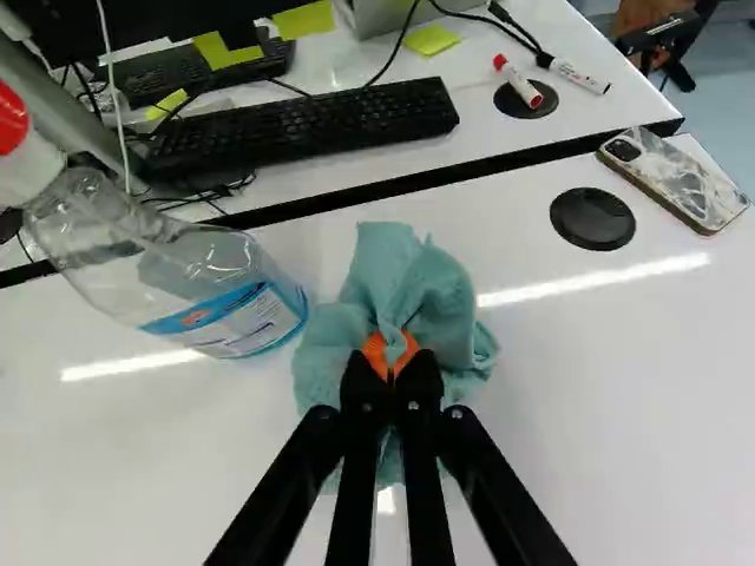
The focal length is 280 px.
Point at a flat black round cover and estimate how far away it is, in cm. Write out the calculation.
Location: (592, 219)
Opposite edges: (550, 219), (635, 219)
Apparent span = 635 − 550 = 85 px
Physical span ≈ 9.3 cm
Distance from the camera = focal length × physical span ÷ apparent span = 280 × 9.3 ÷ 85 = 30.6 cm
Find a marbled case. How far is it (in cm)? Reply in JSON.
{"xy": [674, 179], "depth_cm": 32.4}
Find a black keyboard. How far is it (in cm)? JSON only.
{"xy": [306, 129], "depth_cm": 38.7}
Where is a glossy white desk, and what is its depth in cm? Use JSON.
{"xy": [614, 413], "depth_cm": 24.2}
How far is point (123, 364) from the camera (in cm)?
30.1
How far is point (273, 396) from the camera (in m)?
0.27
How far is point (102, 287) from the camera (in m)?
0.16
